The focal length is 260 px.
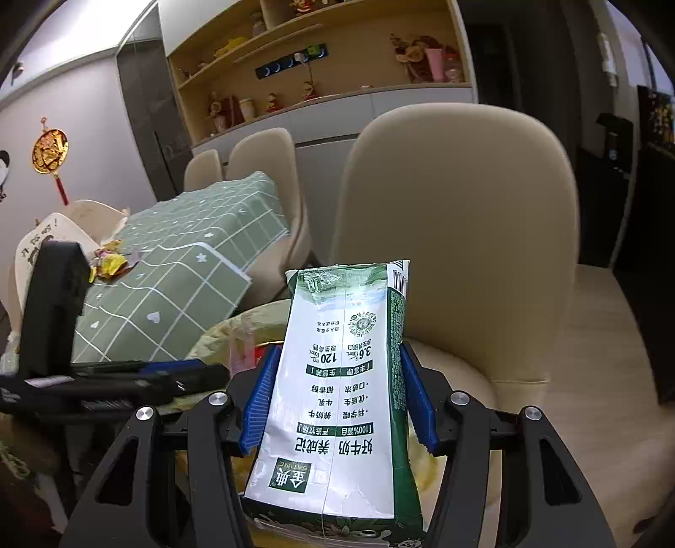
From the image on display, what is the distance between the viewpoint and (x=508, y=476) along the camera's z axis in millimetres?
50

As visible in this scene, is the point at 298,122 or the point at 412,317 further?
the point at 298,122

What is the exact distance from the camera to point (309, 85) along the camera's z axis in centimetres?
112.0

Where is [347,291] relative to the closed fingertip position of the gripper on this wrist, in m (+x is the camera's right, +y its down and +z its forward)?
(0.004, -0.033, 0.003)

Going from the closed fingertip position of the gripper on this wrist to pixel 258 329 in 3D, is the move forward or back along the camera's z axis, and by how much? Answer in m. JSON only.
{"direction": "forward", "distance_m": 0.105}

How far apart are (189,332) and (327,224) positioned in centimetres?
117.8

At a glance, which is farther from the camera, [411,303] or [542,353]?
[411,303]

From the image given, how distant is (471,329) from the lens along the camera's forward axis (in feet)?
1.241

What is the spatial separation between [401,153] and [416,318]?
0.281 meters

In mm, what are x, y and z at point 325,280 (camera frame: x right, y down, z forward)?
(-7, -2, 140)

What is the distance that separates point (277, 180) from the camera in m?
0.939

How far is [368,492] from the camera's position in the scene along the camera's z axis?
0.064 meters

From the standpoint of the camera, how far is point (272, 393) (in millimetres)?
95

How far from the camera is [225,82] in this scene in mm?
1268

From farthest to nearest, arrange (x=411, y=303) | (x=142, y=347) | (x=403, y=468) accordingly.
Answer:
1. (x=411, y=303)
2. (x=142, y=347)
3. (x=403, y=468)

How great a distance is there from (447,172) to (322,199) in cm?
102.8

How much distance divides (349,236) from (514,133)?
32.8cm

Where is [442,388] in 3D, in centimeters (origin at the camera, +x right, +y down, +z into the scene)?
(3.6, 3.7, 8.1)

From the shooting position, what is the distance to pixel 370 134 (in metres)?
0.387

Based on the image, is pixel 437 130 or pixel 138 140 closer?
pixel 437 130

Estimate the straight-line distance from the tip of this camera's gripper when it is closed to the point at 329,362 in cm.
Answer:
2.4

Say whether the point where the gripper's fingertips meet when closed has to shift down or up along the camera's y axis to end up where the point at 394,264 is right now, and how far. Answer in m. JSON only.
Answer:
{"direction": "up", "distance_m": 0.047}

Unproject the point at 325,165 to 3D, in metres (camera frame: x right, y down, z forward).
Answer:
(-0.060, -0.566, 1.160)

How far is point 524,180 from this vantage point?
10.06 inches

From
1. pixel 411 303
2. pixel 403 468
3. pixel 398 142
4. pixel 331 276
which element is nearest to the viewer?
pixel 403 468

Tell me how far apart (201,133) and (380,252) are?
172.7 centimetres

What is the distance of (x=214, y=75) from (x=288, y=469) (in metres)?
1.986
